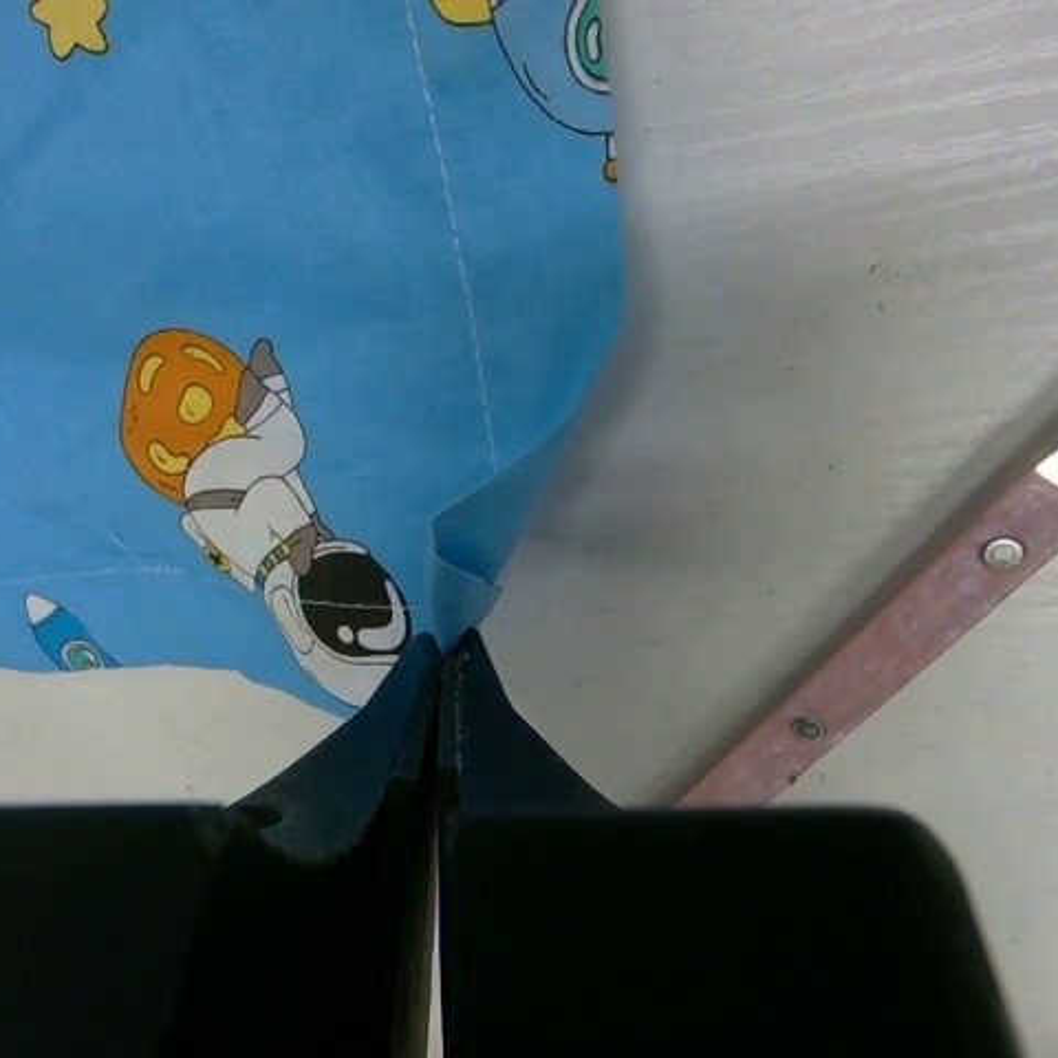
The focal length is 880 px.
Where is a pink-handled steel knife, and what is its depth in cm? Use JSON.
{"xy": [1041, 512], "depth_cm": 13.2}
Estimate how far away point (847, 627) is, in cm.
15.2
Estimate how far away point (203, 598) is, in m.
0.199
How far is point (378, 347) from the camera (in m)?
0.155
